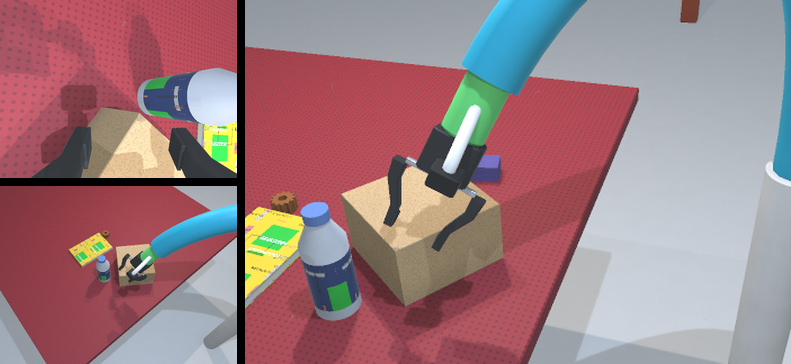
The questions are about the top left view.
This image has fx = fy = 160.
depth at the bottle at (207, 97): 135 mm.
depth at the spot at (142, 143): 123 mm.
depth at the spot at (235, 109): 126 mm.
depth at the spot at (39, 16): 174 mm.
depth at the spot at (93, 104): 197 mm.
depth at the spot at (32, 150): 164 mm.
